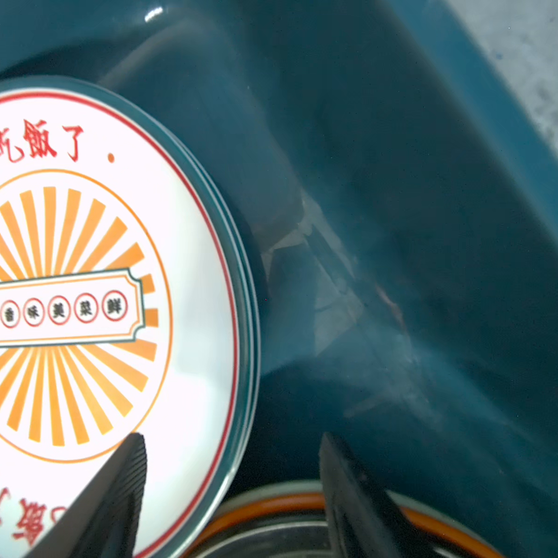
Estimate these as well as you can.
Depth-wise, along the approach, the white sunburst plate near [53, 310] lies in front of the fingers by 5 cm.
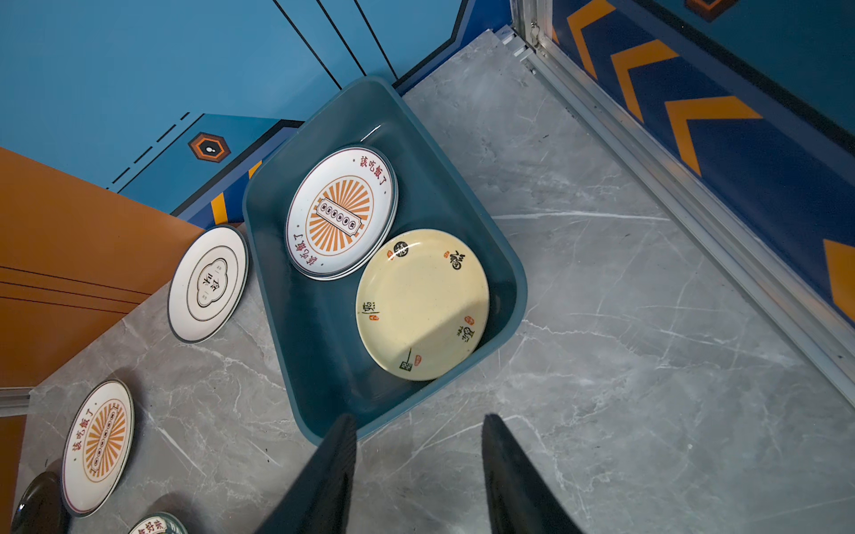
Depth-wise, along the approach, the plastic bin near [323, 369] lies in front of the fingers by 19 cm.
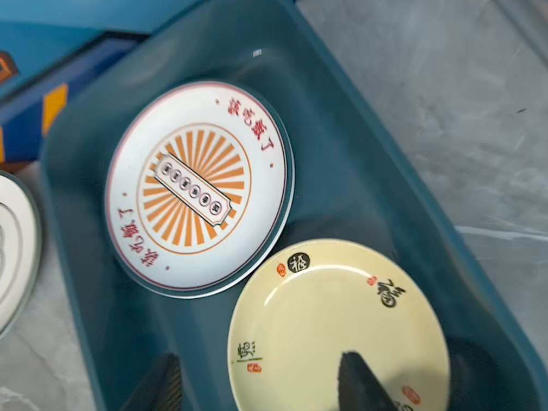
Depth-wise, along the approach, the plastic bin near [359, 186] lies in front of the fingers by 20 cm.
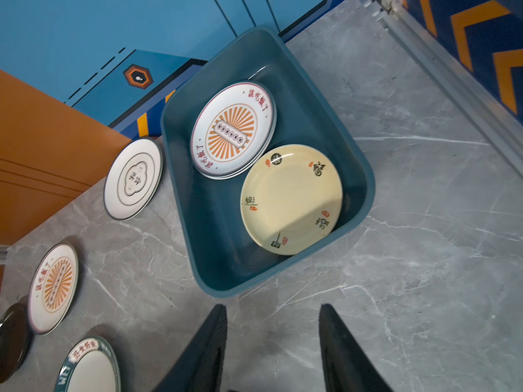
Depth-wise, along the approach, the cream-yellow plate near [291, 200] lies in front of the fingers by 23 cm.
